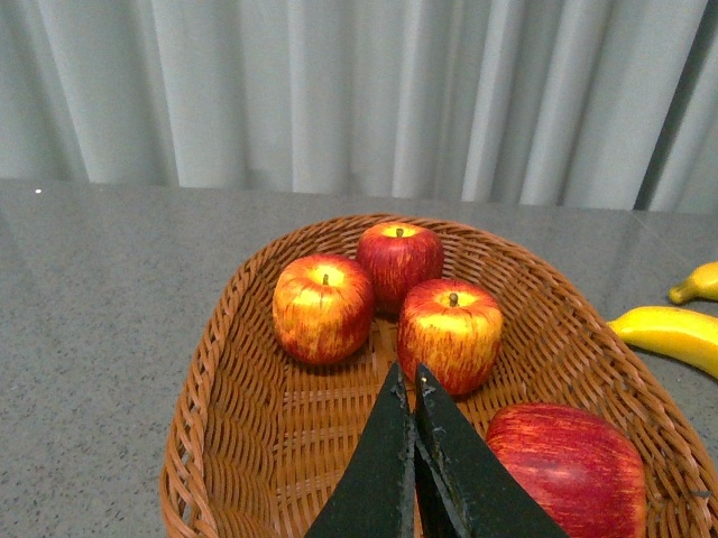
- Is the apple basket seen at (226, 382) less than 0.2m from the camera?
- no
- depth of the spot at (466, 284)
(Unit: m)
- 0.305m
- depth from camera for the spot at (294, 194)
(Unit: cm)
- 62.9cm
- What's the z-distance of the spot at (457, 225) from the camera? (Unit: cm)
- 38.5cm
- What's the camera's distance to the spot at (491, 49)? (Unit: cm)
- 53.6cm
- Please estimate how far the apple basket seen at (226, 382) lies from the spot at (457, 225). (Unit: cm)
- 23.6cm
